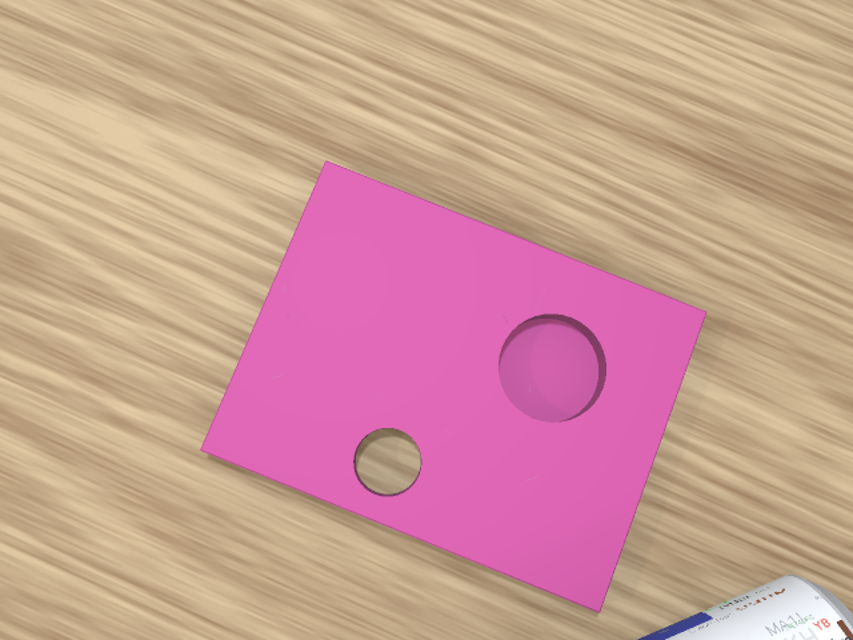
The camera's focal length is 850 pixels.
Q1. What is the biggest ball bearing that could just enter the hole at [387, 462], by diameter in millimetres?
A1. 20

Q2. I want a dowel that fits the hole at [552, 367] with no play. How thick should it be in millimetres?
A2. 33

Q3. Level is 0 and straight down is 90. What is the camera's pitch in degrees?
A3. 82

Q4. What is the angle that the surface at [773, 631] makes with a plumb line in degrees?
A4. 37

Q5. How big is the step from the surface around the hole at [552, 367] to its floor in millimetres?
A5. 10

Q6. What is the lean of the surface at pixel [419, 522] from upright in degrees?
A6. 90

